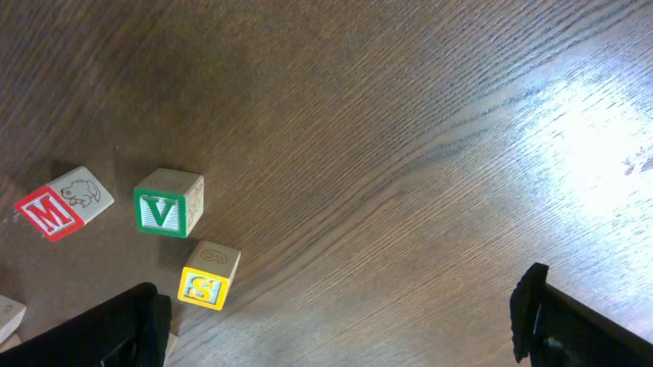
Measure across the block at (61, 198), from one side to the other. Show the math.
Real span ≈ 3.0 cm
Opposite edges: (52, 182), (79, 228)
Span in the image = √((79 - 52)² + (228 - 182)²) = 53 px
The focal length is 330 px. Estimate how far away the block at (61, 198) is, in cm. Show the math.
Distance = focal length × real span / span in the image = 330 × 3.0 / 53 = 18.7 cm
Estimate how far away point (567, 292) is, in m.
0.252
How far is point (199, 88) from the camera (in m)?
0.191
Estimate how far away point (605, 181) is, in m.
0.211
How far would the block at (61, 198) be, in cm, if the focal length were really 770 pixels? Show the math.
Distance = focal length × real span / span in the image = 770 × 3.0 / 53 = 43.6 cm
